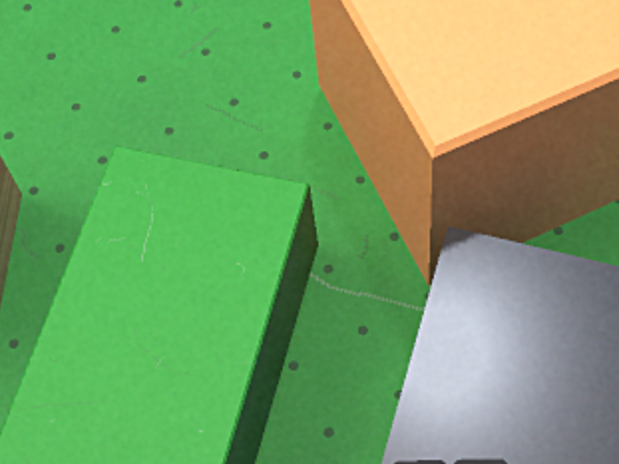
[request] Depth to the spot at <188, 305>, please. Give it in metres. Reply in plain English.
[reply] The camera sees the spot at <188, 305> at a depth of 0.218 m.
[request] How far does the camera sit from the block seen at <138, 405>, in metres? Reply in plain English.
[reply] The range from the camera to the block seen at <138, 405> is 0.211 m.
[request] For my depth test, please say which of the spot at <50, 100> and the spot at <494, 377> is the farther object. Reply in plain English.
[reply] Of the spot at <50, 100> and the spot at <494, 377>, the one with the larger depth is the spot at <50, 100>.
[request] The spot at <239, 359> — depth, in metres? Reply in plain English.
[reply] The spot at <239, 359> appears at a camera distance of 0.213 m.
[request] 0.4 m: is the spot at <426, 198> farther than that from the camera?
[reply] No.
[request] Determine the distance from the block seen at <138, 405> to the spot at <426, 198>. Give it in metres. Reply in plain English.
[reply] The Euclidean distance from the block seen at <138, 405> to the spot at <426, 198> measures 0.058 m.
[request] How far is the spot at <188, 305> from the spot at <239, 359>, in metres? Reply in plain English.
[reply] Going straight from the spot at <188, 305> to the spot at <239, 359> covers 0.013 m.
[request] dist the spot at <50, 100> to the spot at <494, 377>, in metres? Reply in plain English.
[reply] Straight-line distance, the spot at <50, 100> to the spot at <494, 377>: 0.118 m.
